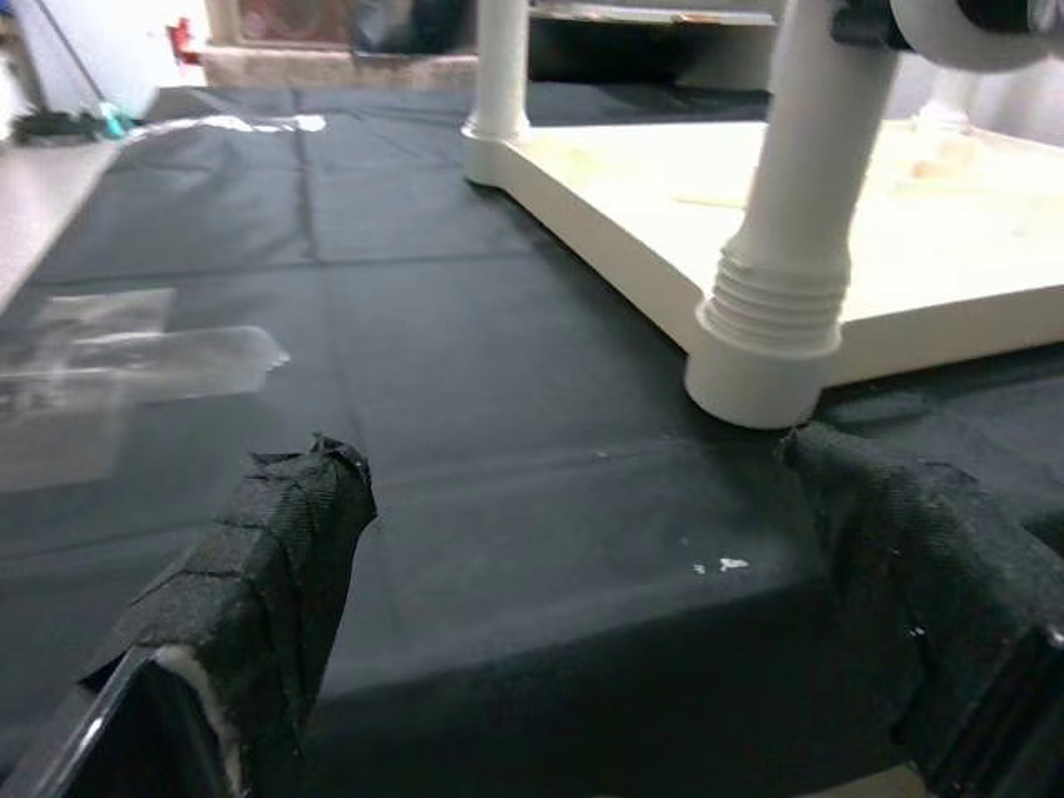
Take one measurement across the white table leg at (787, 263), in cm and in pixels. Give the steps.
Actual span ≈ 13.3 cm
Edge pixels: (740, 422), (852, 46)
Apparent span = sqrt((852 - 740)^2 + (422 - 46)^2) = 392 px
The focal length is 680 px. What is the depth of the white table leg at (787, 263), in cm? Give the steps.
Distance = focal length * actual span / apparent span = 680 * 13.3 / 392 = 23.1 cm
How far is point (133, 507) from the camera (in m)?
0.213
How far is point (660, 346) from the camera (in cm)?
32.4
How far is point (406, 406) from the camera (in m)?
0.269
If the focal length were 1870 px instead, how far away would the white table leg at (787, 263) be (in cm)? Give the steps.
Distance = focal length * actual span / apparent span = 1870 * 13.3 / 392 = 63.4 cm
